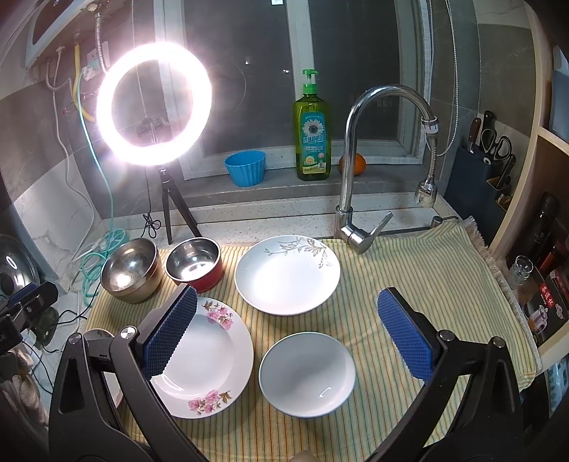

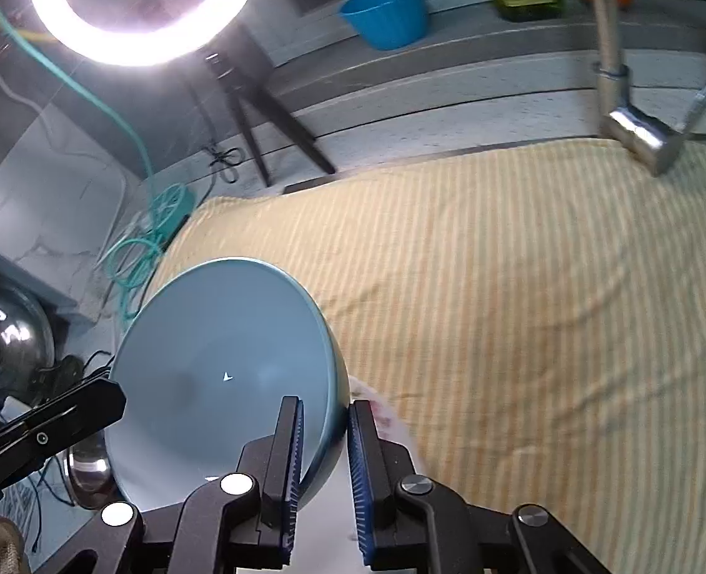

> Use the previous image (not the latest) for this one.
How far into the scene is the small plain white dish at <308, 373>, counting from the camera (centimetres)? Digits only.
23.0
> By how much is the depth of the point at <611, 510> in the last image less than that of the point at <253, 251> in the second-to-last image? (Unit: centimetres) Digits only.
25.4
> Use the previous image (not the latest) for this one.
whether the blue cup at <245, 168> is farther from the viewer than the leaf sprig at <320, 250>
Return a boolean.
True
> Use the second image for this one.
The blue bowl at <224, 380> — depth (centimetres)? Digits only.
15.4
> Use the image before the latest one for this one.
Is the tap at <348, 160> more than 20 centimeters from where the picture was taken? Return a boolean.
True
